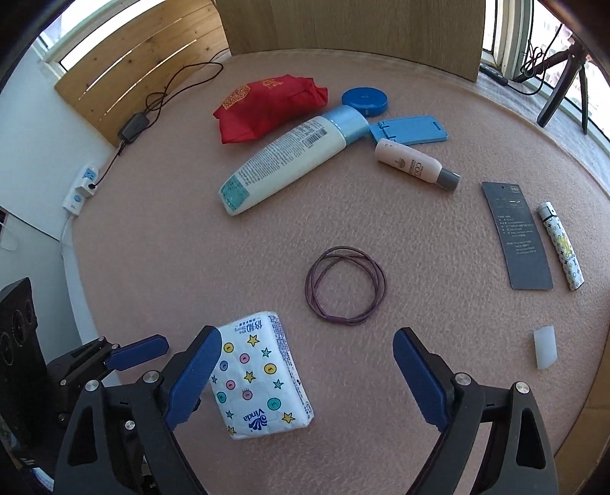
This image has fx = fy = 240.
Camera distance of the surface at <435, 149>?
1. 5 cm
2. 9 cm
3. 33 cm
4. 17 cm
4.
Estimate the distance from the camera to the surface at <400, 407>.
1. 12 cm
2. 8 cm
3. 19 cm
1.
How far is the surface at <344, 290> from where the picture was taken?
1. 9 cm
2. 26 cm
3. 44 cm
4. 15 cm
4.
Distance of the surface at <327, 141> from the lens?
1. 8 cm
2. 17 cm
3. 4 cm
2.
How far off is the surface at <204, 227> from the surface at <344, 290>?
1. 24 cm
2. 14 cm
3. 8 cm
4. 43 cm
2.
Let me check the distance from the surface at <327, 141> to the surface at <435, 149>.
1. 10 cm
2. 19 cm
1.
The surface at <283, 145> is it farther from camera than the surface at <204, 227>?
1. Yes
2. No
2.
